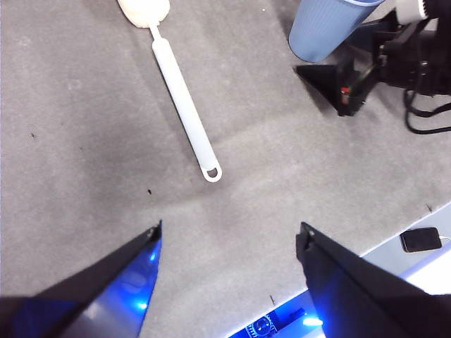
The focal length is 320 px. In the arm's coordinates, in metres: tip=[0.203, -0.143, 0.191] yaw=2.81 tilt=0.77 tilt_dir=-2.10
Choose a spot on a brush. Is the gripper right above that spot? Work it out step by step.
Brush: at (184, 98)
Going straight down, the gripper lands at: (194, 271)
Gap right in the picture ~ -0.021 m
Gap up in the picture ~ 0.171 m
Picture right, in the arm's axes = (cos(yaw), sin(yaw)) = (cos(2.81), sin(2.81)) = (-0.946, 0.326)
Picture up, in the arm's axes = (-sin(yaw), cos(yaw)) = (-0.326, -0.946)
Move = gap right * picture right + gap up * picture up = -0.021 * (-0.946, 0.326) + 0.171 * (-0.326, -0.946) = (-0.036, -0.169) m
Target = tip + move = (0.203, -0.143) + (-0.036, -0.169) = (0.167, -0.312) m
Distance to move = sqrt((-0.036)**2 + (-0.169)**2) = 0.173 m
Lined up (within 0.02 m)? 0.173 >= 0.02, so no
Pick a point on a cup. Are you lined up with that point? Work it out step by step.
Cup: at (324, 29)
Going straight down, the gripper lands at: (194, 271)
Gap right in the picture ~ 0.131 m
Gap up in the picture ~ 0.260 m
Picture right, in the arm's axes = (cos(yaw), sin(yaw)) = (cos(2.81), sin(2.81)) = (-0.946, 0.326)
Picture up, in the arm's axes = (-sin(yaw), cos(yaw)) = (-0.326, -0.946)
Move = gap right * picture right + gap up * picture up = 0.131 * (-0.946, 0.326) + 0.260 * (-0.326, -0.946) = (-0.209, -0.203) m
Target = tip + move = (0.203, -0.143) + (-0.209, -0.203) = (-0.006, -0.346) m
Distance to move = sqrt((-0.209)**2 + (-0.203)**2) = 0.291 m
Lined up (within 0.02 m)? 0.291 >= 0.02, so no
